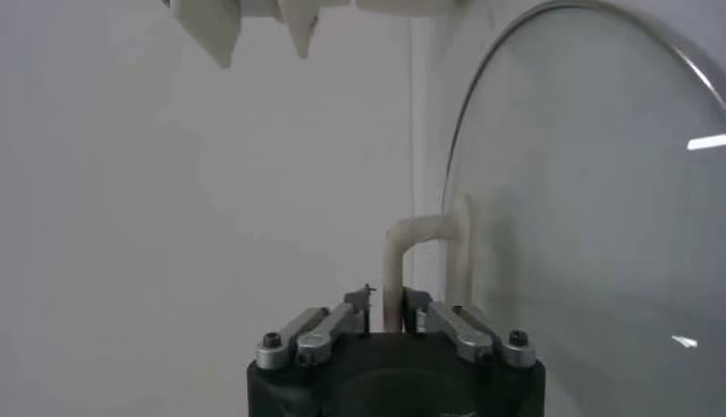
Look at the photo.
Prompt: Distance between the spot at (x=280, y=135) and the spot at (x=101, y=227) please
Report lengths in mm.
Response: around 264 mm

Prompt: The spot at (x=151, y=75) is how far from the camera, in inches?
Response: around 19.7 in

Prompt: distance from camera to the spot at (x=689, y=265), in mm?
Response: around 97 mm

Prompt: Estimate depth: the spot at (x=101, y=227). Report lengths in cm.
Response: around 48.6 cm

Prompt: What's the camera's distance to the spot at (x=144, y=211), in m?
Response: around 0.493 m

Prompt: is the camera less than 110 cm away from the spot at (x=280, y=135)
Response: yes

